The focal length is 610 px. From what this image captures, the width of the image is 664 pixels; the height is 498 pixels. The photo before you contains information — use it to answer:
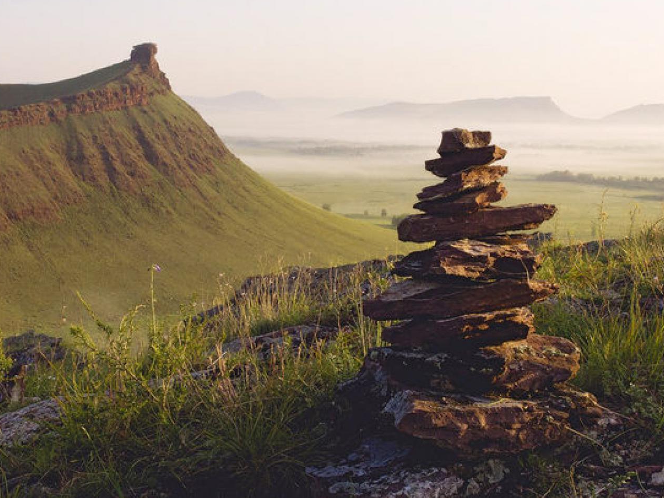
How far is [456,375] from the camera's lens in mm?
4493

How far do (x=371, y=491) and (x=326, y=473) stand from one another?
13.7 inches

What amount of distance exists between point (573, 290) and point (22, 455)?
5.62 meters

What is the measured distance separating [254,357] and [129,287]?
2502 inches

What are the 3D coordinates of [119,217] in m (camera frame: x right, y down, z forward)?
(-27.76, -4.16, 77.68)

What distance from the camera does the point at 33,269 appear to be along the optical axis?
208 feet

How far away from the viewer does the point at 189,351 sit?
5.60 meters

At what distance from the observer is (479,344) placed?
467 cm

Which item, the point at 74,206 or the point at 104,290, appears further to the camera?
the point at 74,206

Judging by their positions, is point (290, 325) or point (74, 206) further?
point (74, 206)

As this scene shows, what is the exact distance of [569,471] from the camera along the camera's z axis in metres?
4.00

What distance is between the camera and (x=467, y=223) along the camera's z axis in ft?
16.1

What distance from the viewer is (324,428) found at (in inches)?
176

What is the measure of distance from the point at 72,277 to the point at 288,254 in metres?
26.3

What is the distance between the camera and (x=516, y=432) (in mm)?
4106

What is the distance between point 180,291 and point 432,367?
205 feet

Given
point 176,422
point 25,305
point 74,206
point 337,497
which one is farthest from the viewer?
point 74,206

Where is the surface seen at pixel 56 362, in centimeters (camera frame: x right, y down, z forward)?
(-365, 150, 779)

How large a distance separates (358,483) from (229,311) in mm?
4669

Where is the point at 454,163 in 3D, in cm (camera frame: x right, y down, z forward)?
(97, -68, 500)

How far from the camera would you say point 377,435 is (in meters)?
4.44

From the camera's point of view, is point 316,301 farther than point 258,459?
Yes

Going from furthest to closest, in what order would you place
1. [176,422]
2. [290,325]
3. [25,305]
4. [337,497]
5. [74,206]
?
[74,206]
[25,305]
[290,325]
[176,422]
[337,497]
